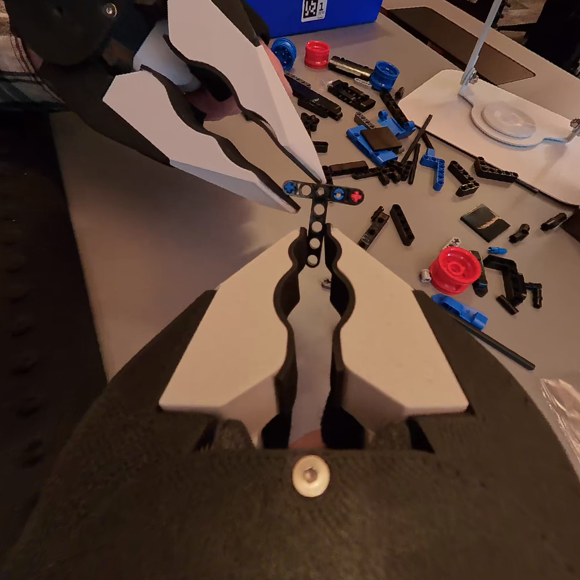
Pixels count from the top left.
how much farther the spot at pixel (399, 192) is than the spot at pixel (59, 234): 52 mm
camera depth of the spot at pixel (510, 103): 339 mm
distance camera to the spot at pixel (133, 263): 224 mm
